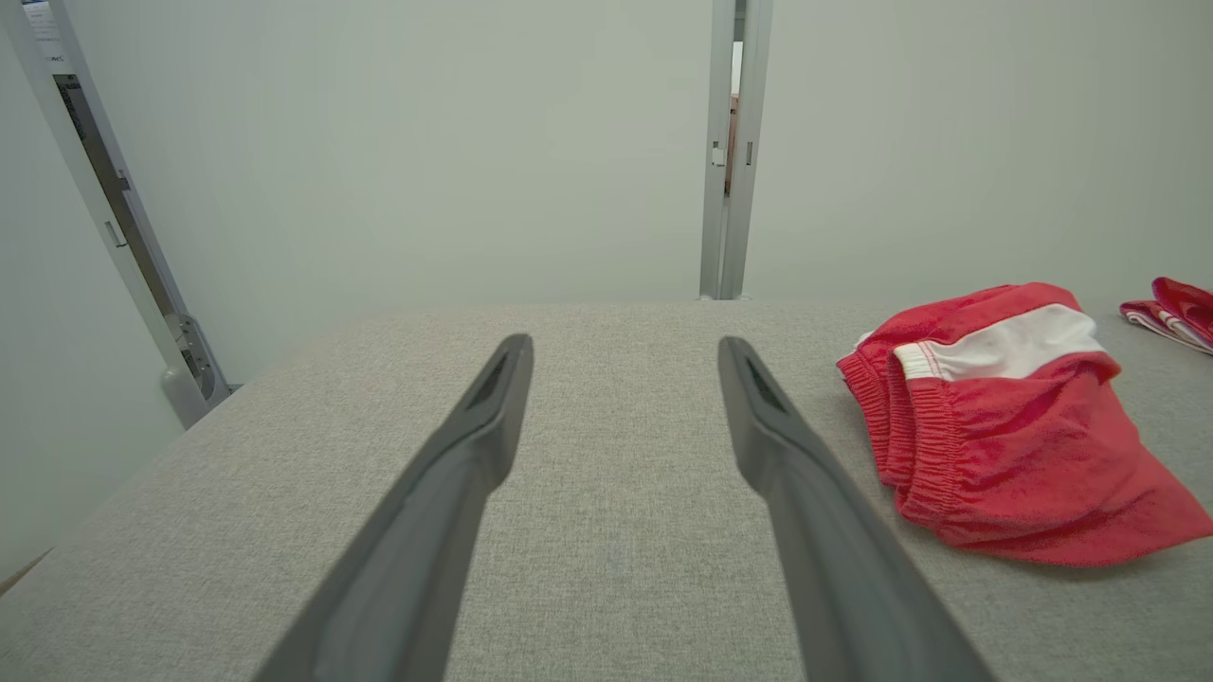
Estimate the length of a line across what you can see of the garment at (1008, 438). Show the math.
Physical span ≈ 14.6 cm
Edges: (929, 306), (1085, 565)
Span in pixels = √((1085 - 929)² + (565 - 306)²) = 302 px
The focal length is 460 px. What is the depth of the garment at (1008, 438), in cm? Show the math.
Distance from the camera = focal length × physical span / span in pixels = 460 × 14.6 / 302 = 22.2 cm
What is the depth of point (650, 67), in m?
0.684
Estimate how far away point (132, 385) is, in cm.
62.0
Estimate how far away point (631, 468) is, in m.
0.284
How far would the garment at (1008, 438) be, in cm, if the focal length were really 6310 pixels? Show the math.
Distance from the camera = focal length × physical span / span in pixels = 6310 × 14.6 / 302 = 305.1 cm
